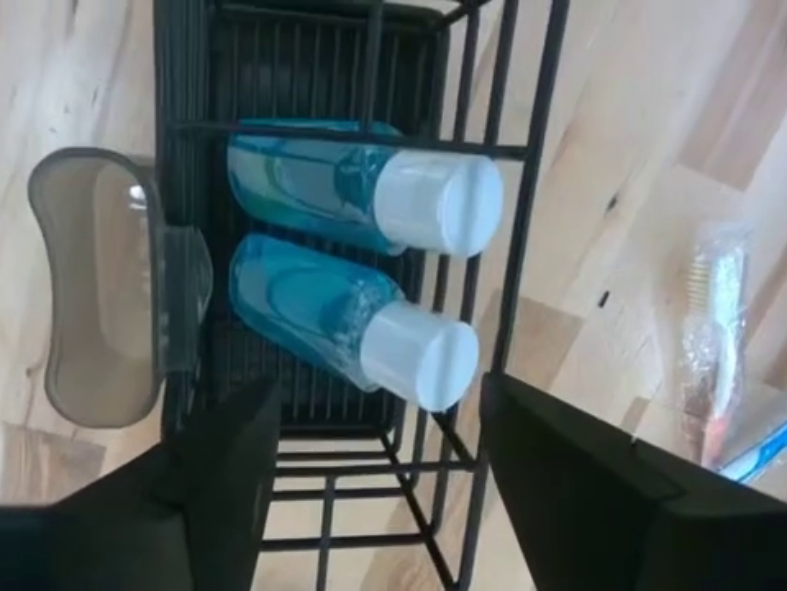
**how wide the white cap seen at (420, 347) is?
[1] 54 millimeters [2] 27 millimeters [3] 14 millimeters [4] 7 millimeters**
2

